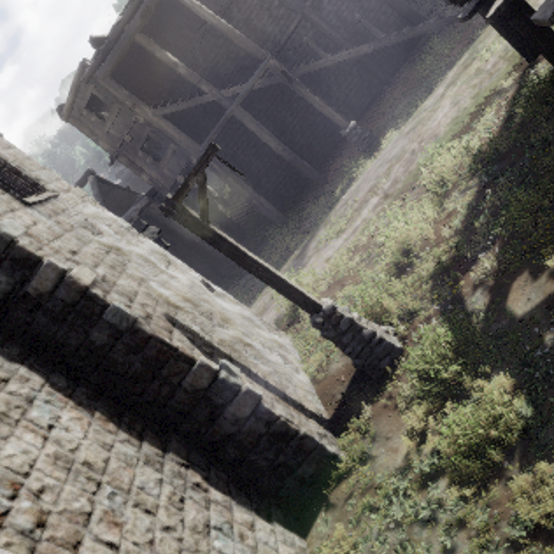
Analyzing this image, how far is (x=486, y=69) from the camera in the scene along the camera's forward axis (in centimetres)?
1619

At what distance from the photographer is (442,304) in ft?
36.5

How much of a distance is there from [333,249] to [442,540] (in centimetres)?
1064

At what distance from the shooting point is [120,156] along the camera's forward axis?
2366cm

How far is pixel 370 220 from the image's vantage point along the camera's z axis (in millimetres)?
16269

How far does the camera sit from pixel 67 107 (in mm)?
23016

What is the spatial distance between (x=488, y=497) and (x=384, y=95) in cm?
2049

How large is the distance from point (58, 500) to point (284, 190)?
70.8 ft

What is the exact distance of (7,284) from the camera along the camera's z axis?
26.9ft

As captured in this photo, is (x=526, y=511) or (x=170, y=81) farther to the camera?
(x=170, y=81)

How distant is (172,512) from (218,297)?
22.7ft

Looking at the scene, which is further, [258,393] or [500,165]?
[500,165]

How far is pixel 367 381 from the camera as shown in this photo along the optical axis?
430 inches

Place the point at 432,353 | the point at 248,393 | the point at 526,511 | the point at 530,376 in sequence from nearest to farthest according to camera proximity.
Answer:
the point at 526,511, the point at 530,376, the point at 248,393, the point at 432,353

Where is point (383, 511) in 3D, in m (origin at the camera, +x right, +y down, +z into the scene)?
(1.50, 3.38, 8.19)

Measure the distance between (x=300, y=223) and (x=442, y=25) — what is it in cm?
952

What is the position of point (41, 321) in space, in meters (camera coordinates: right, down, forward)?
(-3.67, 0.70, 8.45)

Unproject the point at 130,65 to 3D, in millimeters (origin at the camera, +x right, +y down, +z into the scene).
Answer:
(-6563, -9391, 24610)

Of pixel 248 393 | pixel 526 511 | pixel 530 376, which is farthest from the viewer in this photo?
pixel 248 393

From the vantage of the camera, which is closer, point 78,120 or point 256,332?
point 256,332

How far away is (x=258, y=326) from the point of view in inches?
543

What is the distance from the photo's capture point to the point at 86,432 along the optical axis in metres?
7.52

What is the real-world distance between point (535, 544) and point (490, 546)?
1.74 ft
